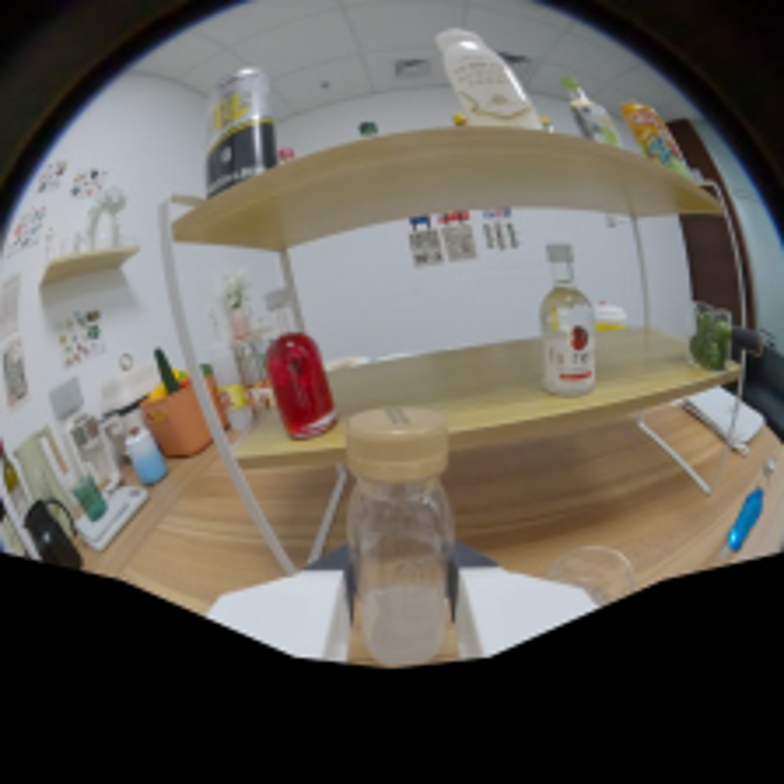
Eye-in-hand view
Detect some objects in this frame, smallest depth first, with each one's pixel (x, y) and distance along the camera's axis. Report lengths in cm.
1. clear glass cup: [603, 572], 14.0 cm
2. clear glass liquor bottle: [565, 316], 16.0 cm
3. red bottle: [295, 369], 18.4 cm
4. wooden two-tier shelf: [484, 393], 21.3 cm
5. orange basket: [176, 421], 54.4 cm
6. white bottle: [236, 404], 65.6 cm

